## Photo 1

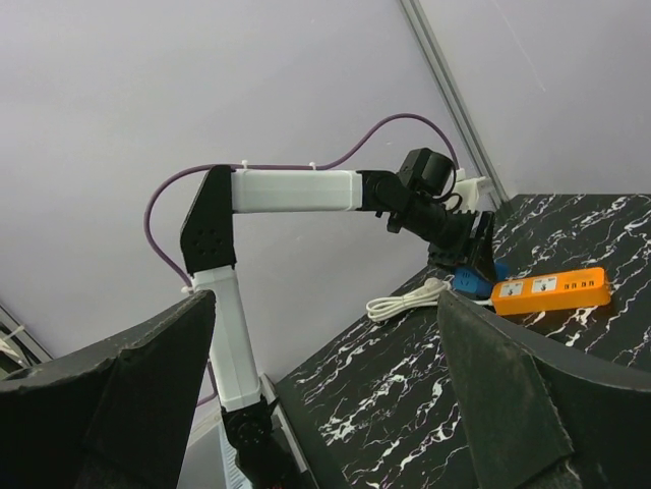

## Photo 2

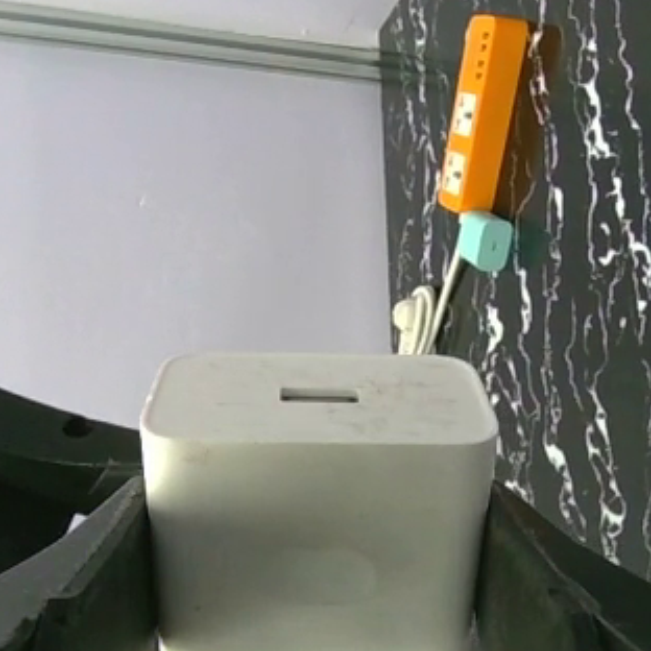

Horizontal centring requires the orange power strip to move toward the left.
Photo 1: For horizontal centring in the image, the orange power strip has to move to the left.
